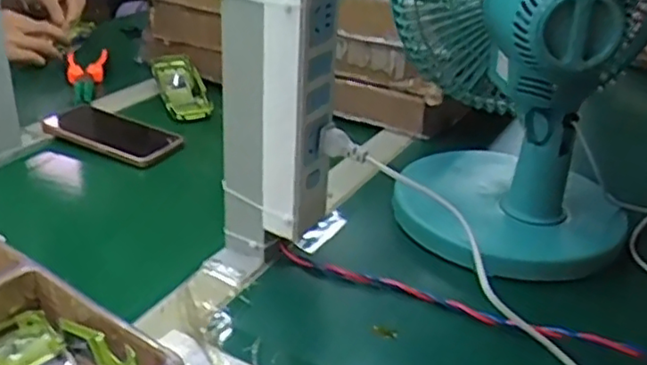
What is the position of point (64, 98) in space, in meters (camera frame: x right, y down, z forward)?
(-0.378, -0.123, 0.935)

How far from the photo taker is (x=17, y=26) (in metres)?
0.925

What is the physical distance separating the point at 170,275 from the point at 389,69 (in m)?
0.378

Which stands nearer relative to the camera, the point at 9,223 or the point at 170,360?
the point at 170,360

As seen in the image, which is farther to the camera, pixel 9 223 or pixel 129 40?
pixel 129 40

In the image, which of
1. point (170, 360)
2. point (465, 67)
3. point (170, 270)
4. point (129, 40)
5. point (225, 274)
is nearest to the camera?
point (170, 360)

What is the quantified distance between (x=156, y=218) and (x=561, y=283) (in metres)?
0.496

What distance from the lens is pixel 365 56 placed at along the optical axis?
778 millimetres

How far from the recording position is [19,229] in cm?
75.3

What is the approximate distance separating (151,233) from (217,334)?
1.308 ft

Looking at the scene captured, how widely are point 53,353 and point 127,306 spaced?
1.367 ft

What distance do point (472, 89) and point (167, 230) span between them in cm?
42.3

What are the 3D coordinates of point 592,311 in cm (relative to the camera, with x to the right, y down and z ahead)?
(21.3, 10.3, 54.2)

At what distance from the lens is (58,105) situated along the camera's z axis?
934 mm

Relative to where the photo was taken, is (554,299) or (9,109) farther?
(9,109)

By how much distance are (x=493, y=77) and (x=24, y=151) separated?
488 mm

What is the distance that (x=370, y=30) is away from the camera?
30.47 inches

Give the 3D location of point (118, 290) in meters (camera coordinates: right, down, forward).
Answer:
(-0.262, 0.138, 0.822)

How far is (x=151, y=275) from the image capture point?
834 mm

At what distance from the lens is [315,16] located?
432mm

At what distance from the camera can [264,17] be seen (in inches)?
16.98

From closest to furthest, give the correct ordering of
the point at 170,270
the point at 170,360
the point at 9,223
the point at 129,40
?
the point at 170,360
the point at 9,223
the point at 170,270
the point at 129,40

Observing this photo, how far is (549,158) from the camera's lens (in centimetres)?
56.4
